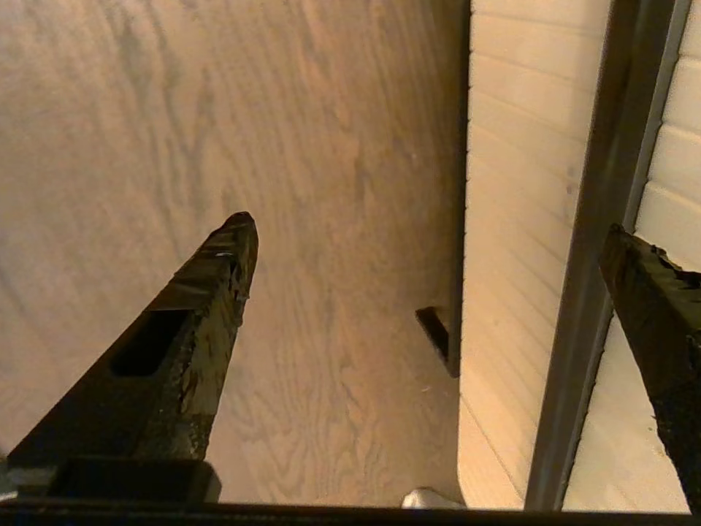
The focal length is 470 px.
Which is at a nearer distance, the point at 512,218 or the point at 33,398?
the point at 512,218

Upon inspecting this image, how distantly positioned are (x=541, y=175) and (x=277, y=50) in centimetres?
23.4

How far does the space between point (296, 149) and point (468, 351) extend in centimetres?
22.6

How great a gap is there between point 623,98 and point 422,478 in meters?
0.65

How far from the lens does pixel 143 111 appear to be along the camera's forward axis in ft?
1.19

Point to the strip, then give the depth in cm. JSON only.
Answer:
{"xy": [575, 351], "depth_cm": 21.5}

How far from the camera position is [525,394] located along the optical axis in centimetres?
30.4

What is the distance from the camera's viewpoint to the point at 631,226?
17.2 cm

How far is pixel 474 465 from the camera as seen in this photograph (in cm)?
43.8

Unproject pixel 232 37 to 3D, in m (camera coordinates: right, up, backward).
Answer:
(-0.086, 0.166, -0.354)

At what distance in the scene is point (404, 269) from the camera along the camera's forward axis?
0.50 m

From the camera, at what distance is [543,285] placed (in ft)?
0.83

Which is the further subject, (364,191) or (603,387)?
(364,191)

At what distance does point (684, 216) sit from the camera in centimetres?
15.0

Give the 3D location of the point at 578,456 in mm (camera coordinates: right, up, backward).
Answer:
(124, -105, -245)

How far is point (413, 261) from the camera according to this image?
49.7 centimetres

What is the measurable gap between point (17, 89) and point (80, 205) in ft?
0.29

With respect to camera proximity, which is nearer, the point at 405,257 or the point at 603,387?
the point at 603,387
